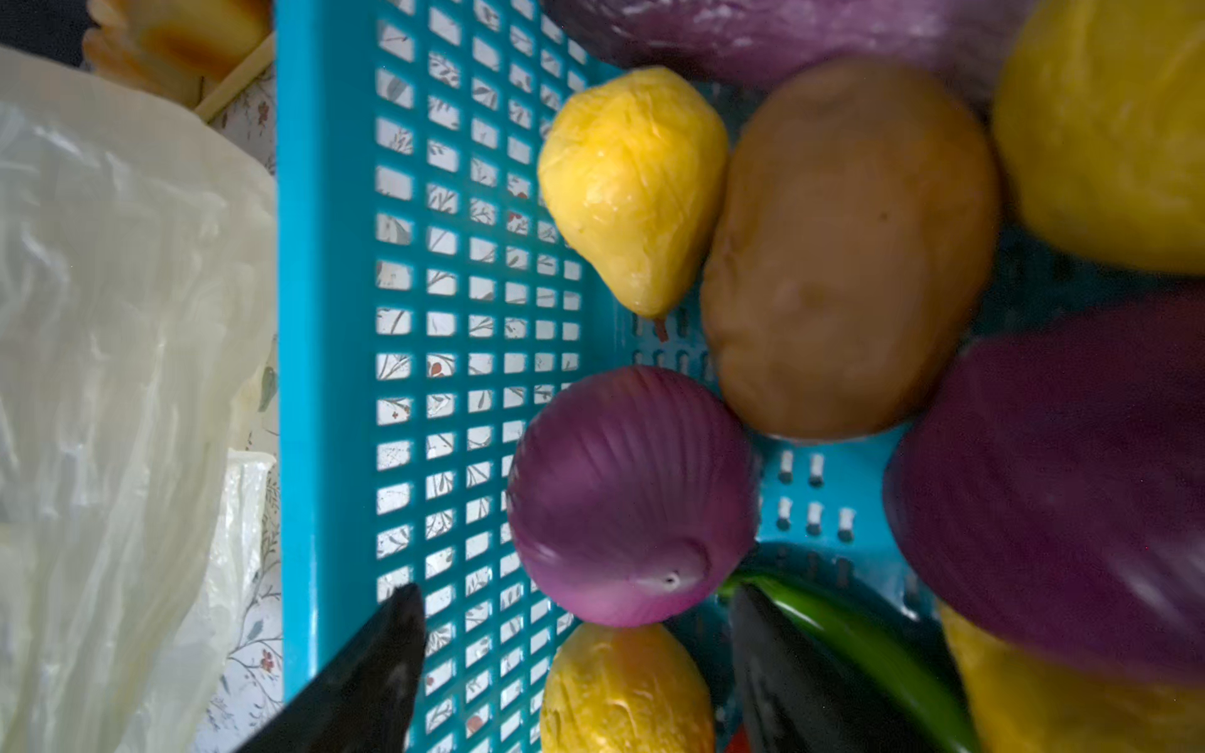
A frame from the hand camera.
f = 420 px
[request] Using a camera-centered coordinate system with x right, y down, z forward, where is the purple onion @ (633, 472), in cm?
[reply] (1.3, 2.5, 10.6)
